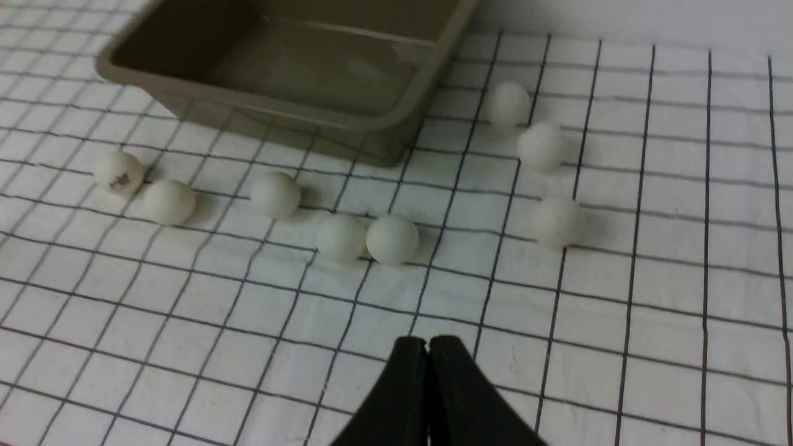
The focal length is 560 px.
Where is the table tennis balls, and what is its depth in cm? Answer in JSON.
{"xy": [276, 195], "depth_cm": 45.3}
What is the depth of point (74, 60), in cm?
65.7
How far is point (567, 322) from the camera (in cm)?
39.1
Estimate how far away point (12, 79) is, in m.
0.655
